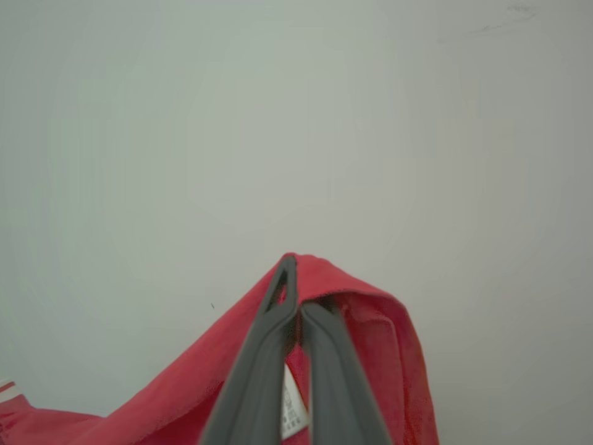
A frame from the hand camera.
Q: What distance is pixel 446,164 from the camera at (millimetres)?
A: 325
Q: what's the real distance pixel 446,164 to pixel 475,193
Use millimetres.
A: 44
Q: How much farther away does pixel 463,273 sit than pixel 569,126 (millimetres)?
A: 56
